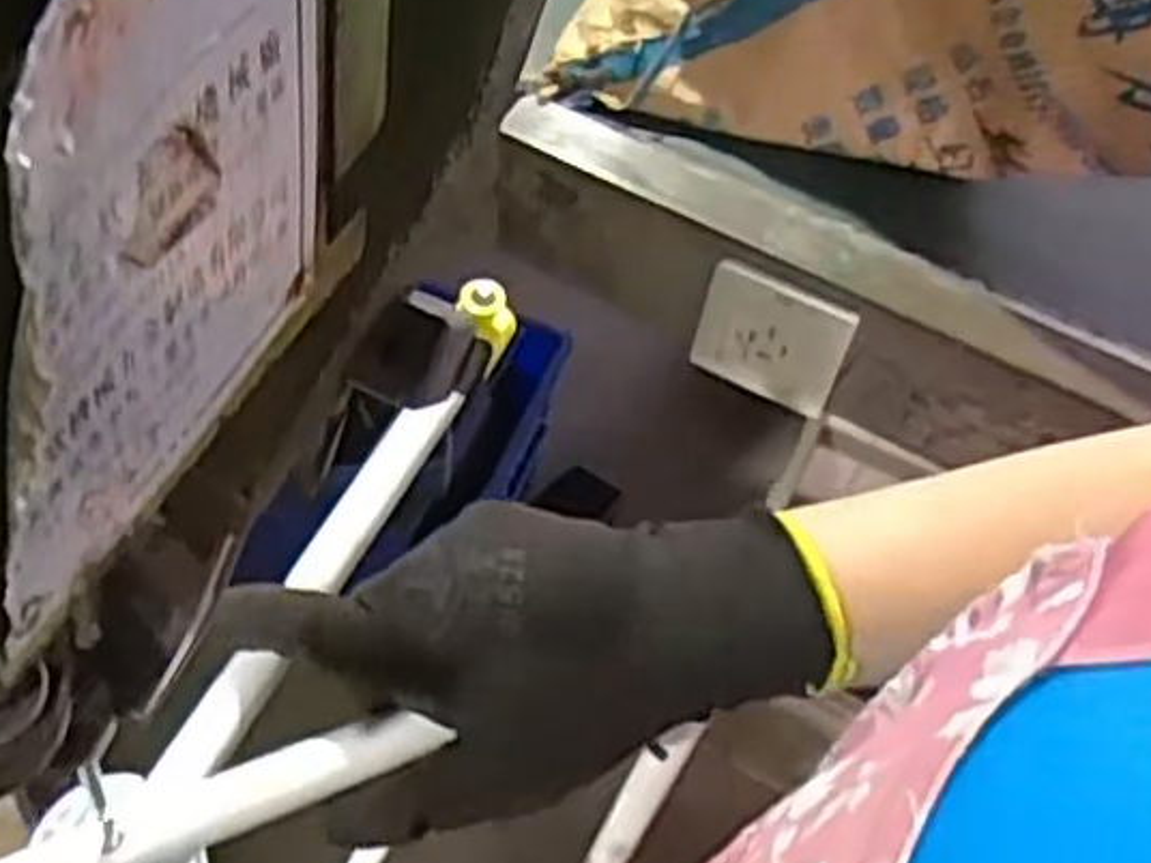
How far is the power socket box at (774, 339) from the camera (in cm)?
79.0
